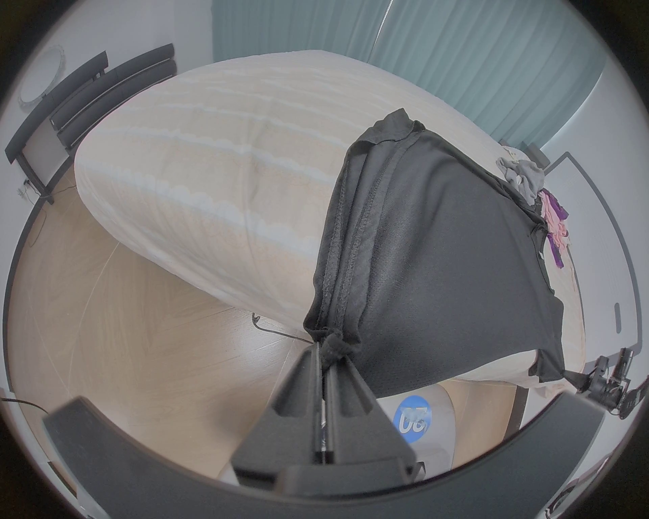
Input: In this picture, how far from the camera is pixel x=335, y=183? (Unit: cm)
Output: 15.8 centimeters
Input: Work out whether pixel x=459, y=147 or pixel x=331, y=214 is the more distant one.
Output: Pixel x=459, y=147
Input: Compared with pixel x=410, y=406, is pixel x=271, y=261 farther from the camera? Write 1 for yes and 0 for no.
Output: 0
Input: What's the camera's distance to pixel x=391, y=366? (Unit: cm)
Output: 13.0 centimeters
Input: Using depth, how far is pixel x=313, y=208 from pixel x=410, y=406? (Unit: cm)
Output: 37.1 centimeters
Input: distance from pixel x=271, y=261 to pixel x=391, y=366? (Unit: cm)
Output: 13.5 centimeters
